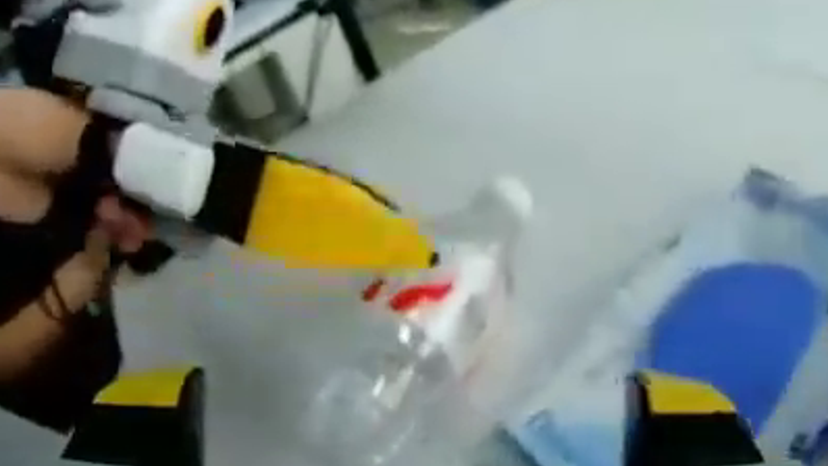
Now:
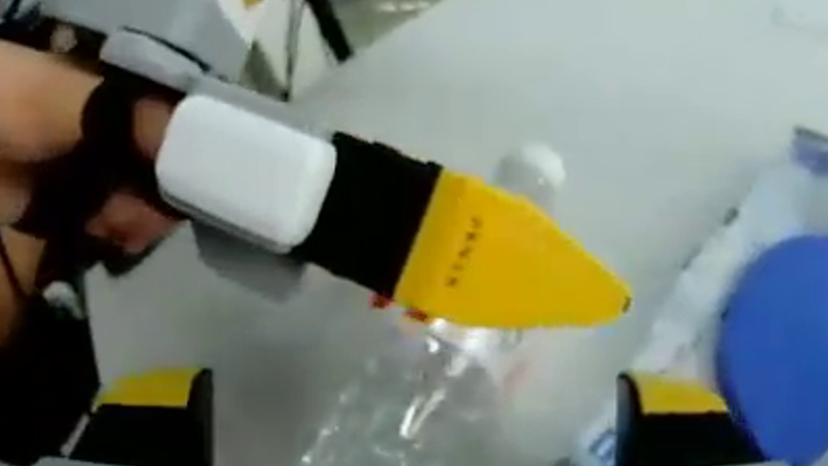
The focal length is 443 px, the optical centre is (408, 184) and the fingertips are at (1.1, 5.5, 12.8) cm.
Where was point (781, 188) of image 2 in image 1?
[724, 220]
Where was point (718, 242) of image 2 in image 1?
[655, 265]
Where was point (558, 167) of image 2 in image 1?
[526, 198]
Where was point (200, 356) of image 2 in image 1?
[203, 353]
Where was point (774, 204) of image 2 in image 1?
[716, 235]
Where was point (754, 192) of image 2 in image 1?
[694, 224]
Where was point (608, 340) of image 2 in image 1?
[552, 341]
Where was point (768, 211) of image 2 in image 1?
[709, 240]
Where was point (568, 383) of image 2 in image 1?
[518, 374]
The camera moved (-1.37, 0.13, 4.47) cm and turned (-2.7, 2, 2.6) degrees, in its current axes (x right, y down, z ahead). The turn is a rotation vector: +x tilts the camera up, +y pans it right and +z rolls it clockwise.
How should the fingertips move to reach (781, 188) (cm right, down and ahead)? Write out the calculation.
Same point in image 1: (724, 220)
Lens distortion: too large to triangulate
Depth: about 15.7 cm
Right of the camera: about 18.0 cm
Down from the camera: about 0.2 cm
Offset = (right, down, depth) - fingertips = (18.0, 0.2, 15.7) - (1.1, 5.5, 12.8) = (16.9, -5.3, 2.9) cm
Is that point where the fingertips would close? no
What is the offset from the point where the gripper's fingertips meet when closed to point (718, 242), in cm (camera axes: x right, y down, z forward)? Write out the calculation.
Same point in image 1: (655, 265)
Lens distortion: too large to triangulate
Depth: about 15.5 cm
Right of the camera: about 13.3 cm
Down from the camera: about 2.5 cm
Offset = (right, down, depth) - fingertips = (13.3, 2.5, 15.5) - (1.1, 5.5, 12.8) = (12.2, -3.0, 2.7) cm
Is that point where the fingertips would close? no
